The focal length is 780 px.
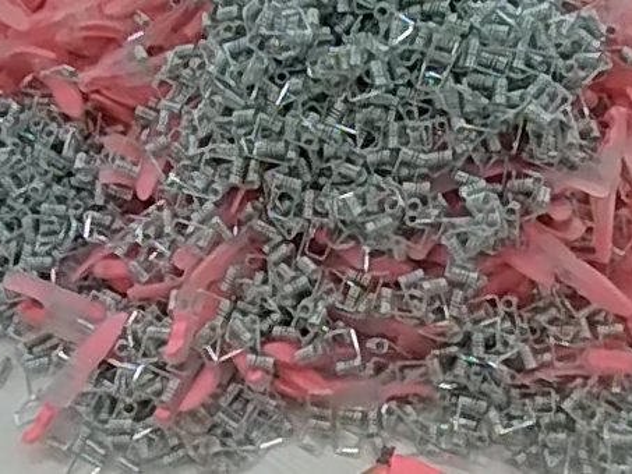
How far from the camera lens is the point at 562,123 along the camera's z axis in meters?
0.386

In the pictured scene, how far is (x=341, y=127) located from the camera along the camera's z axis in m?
0.398

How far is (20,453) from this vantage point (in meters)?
0.402

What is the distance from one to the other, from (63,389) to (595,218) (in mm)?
282

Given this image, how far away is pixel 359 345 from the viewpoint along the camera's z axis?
39.7cm

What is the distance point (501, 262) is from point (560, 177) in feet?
0.167

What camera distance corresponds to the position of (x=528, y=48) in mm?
391

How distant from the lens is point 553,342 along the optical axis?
1.272 feet

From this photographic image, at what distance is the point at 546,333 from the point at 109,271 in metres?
0.236

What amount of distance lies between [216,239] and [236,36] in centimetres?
11.2

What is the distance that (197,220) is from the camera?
41.2cm

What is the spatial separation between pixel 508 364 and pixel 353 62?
16.7 centimetres

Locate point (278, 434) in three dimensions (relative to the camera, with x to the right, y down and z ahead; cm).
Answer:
(-1.9, 9.9, 39.2)

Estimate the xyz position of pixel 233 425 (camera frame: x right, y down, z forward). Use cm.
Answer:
(-4.1, 9.4, 39.0)

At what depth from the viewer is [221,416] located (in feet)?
1.284

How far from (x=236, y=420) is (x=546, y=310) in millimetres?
167

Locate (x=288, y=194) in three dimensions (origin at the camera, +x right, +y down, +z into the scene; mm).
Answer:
(-15, -22, 409)

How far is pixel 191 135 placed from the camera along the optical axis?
1.401ft
